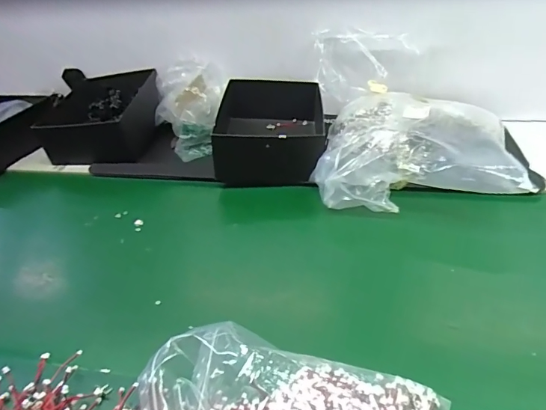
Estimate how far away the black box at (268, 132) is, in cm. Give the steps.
Edge pixels: (212, 132), (326, 132)
Physical size ≈ 21.4 cm
Apparent size = 326 - 212 = 114 px
Focal length ≈ 420 px
Depth = focal length × physical size / apparent size = 420 × 21.4 / 114 = 78.8 cm
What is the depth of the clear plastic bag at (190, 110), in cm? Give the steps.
Edge pixels: (202, 61), (182, 161)
Physical size ≈ 21.0 cm
Apparent size = √((202 - 182)² + (161 - 61)²) = 102 px
Depth = focal length × physical size / apparent size = 420 × 21.0 / 102 = 86.5 cm
